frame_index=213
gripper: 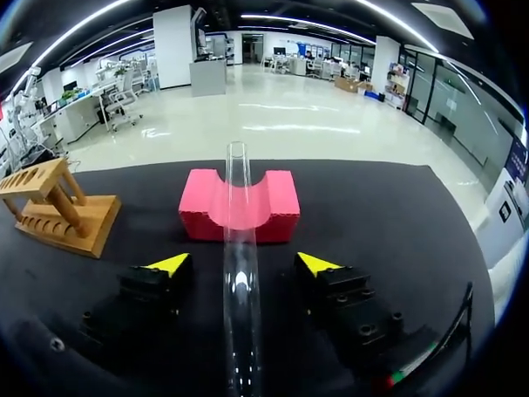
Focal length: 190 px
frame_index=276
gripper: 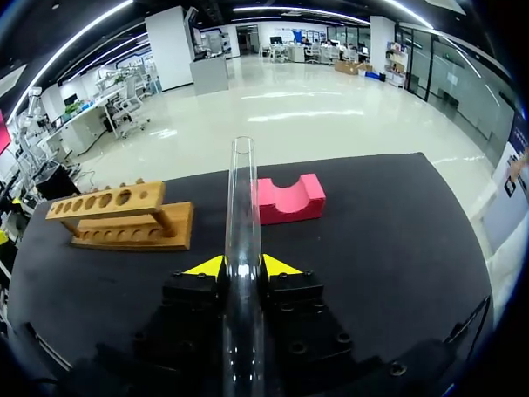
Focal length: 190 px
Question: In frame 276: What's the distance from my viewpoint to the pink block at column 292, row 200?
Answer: Close to 0.221 meters.

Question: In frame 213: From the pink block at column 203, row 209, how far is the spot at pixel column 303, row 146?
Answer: Around 1.907 meters.

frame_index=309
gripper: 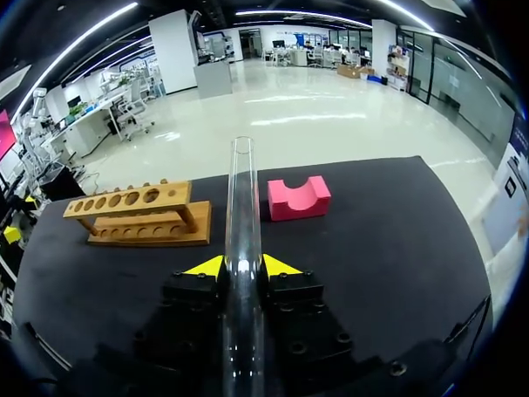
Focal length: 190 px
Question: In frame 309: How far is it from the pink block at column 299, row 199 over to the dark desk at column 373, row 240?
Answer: It comes to 0.124 meters.

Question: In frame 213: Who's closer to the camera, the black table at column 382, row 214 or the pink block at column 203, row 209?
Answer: The pink block.

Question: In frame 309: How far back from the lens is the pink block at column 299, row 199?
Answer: About 0.249 meters from the camera.

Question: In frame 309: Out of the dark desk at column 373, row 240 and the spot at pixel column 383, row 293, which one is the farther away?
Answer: It's the dark desk at column 373, row 240.

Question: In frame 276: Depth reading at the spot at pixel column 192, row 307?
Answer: Roughly 0.063 meters from the viewpoint.

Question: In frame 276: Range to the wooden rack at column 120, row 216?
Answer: It's about 0.142 meters away.

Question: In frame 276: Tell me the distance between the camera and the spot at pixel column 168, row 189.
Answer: Depth: 0.269 meters.

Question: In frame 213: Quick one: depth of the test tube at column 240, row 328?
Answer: Around 0.078 meters.

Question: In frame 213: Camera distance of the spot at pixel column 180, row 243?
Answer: About 0.133 meters.

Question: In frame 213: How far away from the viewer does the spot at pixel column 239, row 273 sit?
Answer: Looks like 0.093 meters.

